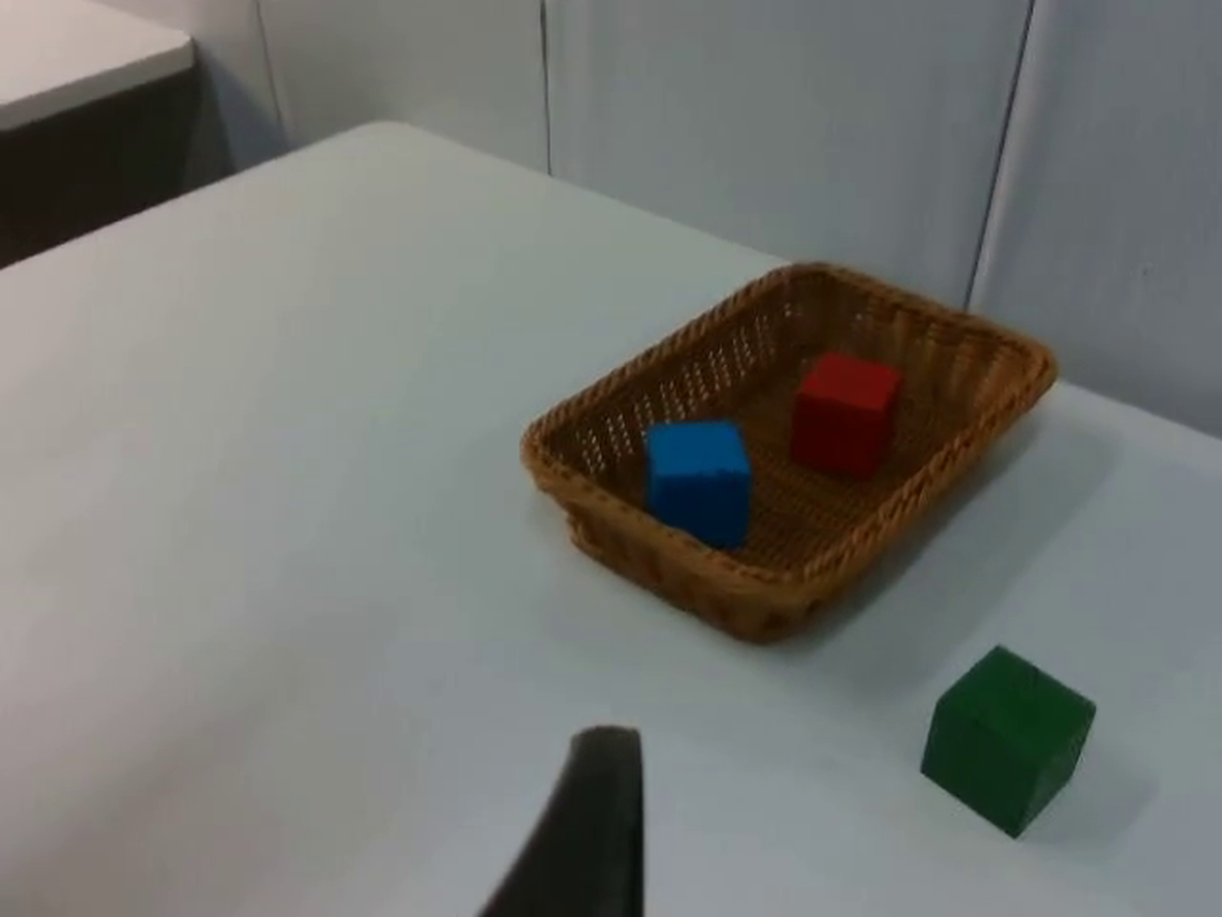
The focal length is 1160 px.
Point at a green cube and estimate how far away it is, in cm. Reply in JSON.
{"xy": [1007, 734], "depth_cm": 48.8}
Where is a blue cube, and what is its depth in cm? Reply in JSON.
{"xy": [697, 459], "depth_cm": 61.0}
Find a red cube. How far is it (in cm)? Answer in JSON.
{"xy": [846, 400], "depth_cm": 65.6}
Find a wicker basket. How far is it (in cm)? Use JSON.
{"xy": [732, 363], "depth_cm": 74.2}
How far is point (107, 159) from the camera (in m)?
1.376
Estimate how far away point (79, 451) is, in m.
0.720
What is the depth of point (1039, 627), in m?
0.606
